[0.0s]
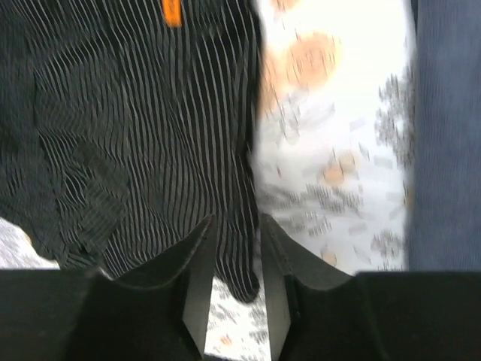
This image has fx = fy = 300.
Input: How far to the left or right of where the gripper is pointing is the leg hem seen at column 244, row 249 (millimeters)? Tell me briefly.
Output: Roughly 4 millimeters right.
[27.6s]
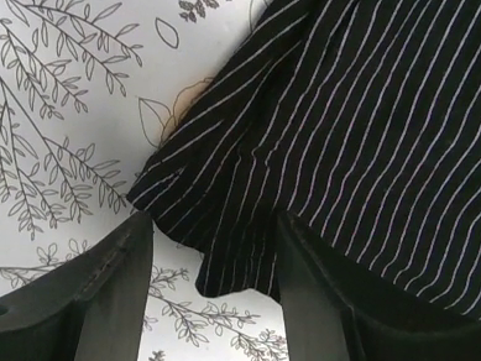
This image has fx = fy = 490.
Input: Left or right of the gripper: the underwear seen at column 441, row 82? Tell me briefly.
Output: Going by the photo, right.
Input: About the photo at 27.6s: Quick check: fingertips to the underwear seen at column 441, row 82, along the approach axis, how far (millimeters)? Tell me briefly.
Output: 20 millimeters ahead.
